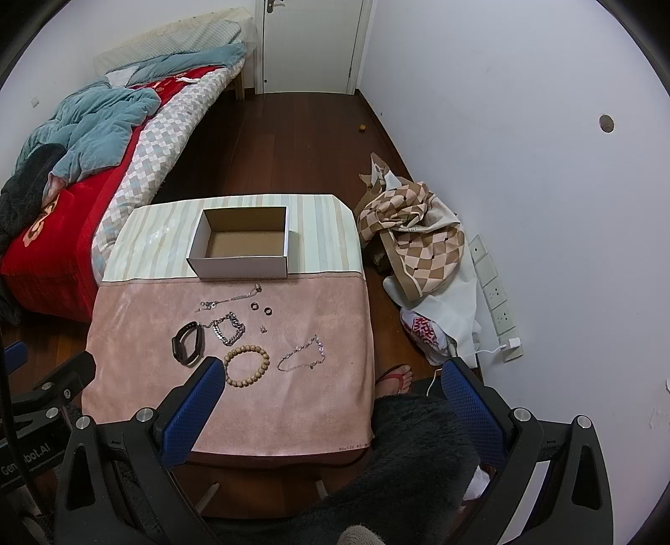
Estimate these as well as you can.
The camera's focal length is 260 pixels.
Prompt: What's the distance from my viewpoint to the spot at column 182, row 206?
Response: Depth: 525 millimetres.

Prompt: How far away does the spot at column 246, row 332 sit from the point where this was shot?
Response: Maybe 412 millimetres.

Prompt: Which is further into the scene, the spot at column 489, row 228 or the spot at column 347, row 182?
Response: The farther one is the spot at column 347, row 182.

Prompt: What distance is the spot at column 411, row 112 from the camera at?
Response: 1107 millimetres from the camera.

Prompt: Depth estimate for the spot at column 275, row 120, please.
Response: It's about 1547 millimetres away.

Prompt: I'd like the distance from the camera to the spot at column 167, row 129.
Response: Roughly 675 millimetres from the viewpoint.

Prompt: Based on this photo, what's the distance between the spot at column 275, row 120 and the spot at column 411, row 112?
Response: I get 969 millimetres.

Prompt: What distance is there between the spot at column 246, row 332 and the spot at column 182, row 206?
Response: approx 362 millimetres

